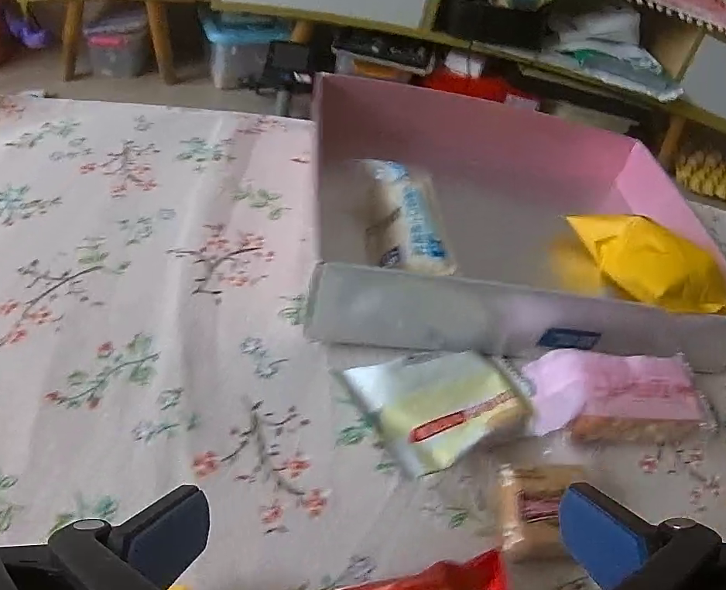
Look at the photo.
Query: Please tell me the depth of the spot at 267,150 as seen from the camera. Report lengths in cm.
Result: 36.4
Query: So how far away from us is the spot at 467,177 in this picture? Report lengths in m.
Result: 0.381
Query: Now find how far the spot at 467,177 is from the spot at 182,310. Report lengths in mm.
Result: 214
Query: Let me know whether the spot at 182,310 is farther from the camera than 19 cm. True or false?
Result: true
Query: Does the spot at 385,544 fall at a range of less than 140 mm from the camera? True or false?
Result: false
